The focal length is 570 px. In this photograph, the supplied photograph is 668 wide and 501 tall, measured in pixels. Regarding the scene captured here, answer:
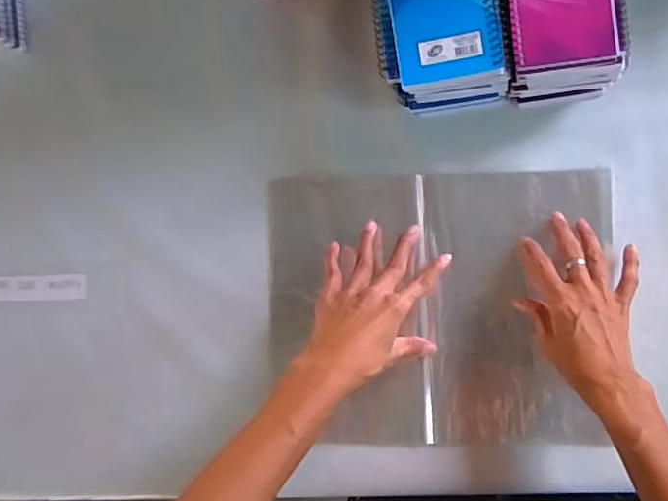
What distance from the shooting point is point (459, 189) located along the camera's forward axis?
53.4cm

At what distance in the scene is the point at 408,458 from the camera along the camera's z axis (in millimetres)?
528

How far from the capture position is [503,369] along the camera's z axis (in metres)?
0.513

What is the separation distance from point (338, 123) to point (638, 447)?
1.338ft

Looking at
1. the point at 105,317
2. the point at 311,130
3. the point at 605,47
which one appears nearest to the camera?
the point at 605,47

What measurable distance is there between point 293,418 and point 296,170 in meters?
0.264

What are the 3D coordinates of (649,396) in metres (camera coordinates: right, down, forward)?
(0.241, 0.112, 0.393)

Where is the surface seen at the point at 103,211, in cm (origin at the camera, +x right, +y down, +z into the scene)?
(-24.4, -4.0, 68.4)

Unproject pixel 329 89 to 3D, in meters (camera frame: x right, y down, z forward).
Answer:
(0.000, -0.160, 0.596)

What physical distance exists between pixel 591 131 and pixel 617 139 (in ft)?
0.085

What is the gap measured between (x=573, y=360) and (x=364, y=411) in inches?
10.77

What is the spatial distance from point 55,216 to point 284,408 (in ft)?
1.349

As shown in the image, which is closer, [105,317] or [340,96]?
[340,96]

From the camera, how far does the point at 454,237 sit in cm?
53.3

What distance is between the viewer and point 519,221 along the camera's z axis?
0.517m

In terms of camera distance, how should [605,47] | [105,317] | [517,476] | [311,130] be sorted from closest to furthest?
1. [605,47]
2. [517,476]
3. [311,130]
4. [105,317]

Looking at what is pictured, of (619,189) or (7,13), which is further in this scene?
(7,13)

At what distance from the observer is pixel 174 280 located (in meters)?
0.641

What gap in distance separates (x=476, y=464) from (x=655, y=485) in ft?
0.595

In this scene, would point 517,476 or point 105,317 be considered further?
point 105,317

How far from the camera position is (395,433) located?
62.4 cm

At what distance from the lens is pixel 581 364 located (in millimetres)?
415

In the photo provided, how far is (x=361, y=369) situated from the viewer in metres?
0.442
